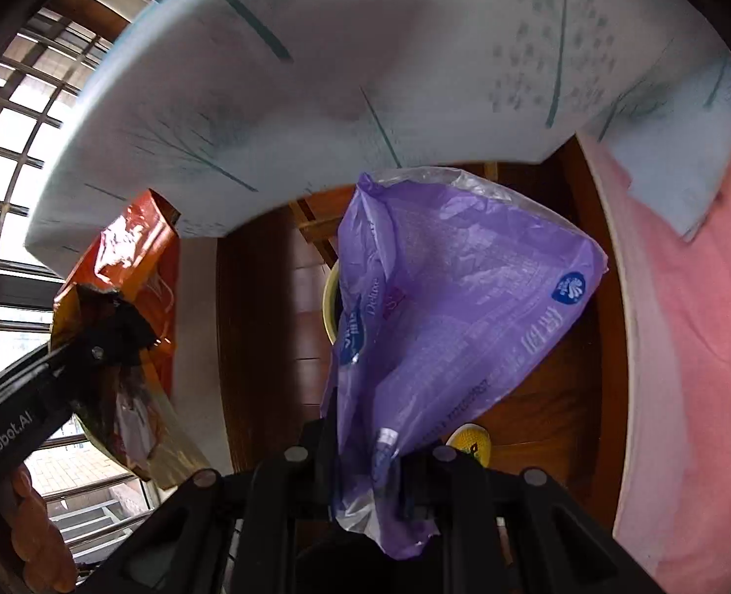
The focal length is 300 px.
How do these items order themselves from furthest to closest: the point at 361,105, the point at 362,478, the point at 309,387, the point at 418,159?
the point at 309,387 > the point at 418,159 > the point at 361,105 > the point at 362,478

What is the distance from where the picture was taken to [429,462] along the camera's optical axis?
0.073 metres

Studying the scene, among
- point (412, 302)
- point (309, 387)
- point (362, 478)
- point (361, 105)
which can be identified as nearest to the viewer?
point (362, 478)

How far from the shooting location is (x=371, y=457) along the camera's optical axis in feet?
0.262

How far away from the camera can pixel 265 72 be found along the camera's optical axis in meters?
0.109

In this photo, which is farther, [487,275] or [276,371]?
[276,371]

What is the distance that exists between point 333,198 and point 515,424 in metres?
0.727

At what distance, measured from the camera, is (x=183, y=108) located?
11.5cm

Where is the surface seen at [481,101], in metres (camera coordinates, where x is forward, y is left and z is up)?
(0.143, -0.068, 0.119)

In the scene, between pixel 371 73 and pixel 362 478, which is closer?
pixel 362 478

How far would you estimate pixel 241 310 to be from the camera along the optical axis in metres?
0.842

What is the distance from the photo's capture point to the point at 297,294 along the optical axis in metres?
0.790

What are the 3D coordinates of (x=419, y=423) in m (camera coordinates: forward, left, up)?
(0.077, -0.015, -0.035)

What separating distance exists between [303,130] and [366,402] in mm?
157

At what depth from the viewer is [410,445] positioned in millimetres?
76

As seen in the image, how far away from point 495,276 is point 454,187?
36 mm

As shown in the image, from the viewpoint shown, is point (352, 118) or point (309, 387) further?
point (309, 387)

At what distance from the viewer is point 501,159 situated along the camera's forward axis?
0.209m

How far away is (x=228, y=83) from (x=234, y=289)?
797 mm

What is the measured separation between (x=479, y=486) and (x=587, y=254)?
0.079 m

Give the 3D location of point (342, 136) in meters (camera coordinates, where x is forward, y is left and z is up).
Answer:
(0.174, 0.015, 0.103)

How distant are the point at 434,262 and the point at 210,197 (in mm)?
198

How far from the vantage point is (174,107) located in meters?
0.112
